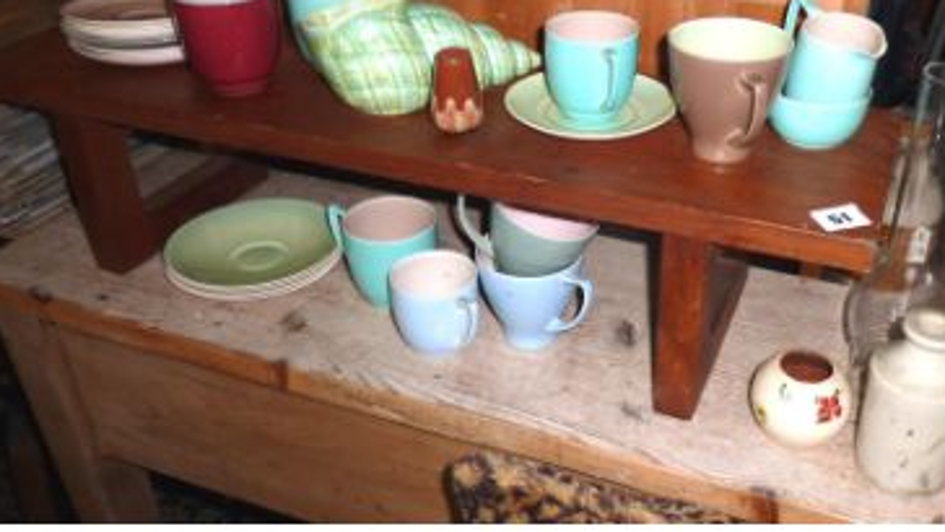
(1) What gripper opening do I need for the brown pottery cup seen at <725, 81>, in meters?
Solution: 0.093
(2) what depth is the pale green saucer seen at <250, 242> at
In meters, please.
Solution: 1.039
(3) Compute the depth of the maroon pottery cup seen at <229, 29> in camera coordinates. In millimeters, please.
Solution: 850
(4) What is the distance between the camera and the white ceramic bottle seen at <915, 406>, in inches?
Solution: 29.8
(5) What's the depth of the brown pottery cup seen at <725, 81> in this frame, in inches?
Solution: 29.5
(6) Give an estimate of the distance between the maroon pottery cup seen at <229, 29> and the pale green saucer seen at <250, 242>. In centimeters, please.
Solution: 25.6
